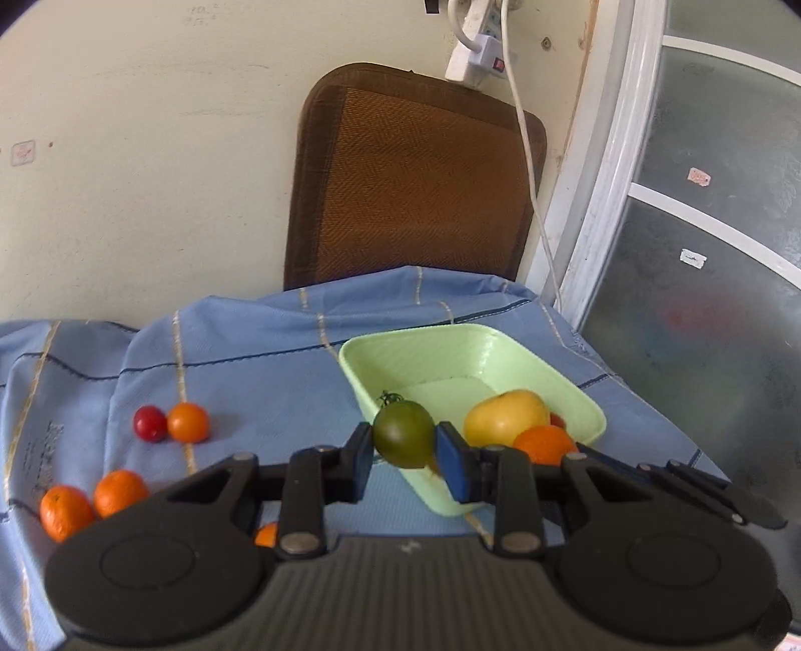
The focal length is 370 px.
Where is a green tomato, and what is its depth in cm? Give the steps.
Position in the image: (401, 425)
Endpoints: (404, 400), (404, 467)
Size in the image = 467 - 400 = 67 px
Physical size ≈ 2.8 cm
Depth = focal length × physical size / size in the image = 370 × 2.8 / 67 = 15.5 cm
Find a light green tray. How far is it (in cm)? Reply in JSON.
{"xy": [446, 369], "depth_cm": 35.2}
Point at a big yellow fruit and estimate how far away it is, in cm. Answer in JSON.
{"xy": [496, 421], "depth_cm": 23.8}
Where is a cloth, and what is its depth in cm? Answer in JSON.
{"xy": [260, 364], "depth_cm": 32.9}
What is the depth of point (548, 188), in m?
0.549
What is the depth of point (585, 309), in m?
0.558
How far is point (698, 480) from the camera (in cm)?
14.5
